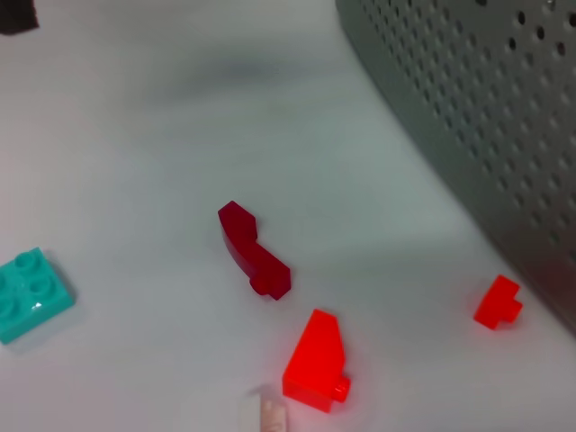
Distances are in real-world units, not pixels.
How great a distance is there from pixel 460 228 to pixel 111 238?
0.163m

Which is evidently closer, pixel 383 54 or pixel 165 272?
pixel 165 272

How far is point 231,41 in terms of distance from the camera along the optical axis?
358 millimetres

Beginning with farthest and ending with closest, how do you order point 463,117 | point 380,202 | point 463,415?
point 380,202 > point 463,117 > point 463,415

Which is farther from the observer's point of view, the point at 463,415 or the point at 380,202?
the point at 380,202

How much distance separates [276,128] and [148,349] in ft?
0.465

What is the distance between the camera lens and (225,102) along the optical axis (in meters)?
0.319

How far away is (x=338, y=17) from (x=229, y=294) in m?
0.227

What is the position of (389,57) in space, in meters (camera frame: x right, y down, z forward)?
(0.049, -0.084, 0.283)

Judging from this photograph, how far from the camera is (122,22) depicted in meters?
0.376

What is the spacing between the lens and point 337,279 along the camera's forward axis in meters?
0.238

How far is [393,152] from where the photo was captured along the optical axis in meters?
0.289

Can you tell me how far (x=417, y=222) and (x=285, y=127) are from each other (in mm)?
94

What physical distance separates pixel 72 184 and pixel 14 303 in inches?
3.03

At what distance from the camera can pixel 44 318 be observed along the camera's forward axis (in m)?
0.224

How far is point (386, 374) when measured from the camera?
209mm

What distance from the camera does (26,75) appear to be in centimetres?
34.0

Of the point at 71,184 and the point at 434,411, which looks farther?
the point at 71,184

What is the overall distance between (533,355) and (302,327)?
9.0 centimetres

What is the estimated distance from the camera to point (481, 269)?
0.788 ft

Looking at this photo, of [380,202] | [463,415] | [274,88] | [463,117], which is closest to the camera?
[463,415]

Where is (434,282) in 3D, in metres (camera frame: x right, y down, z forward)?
(0.061, 0.027, 0.236)

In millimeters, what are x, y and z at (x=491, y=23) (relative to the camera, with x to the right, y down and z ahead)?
(71, -70, 198)
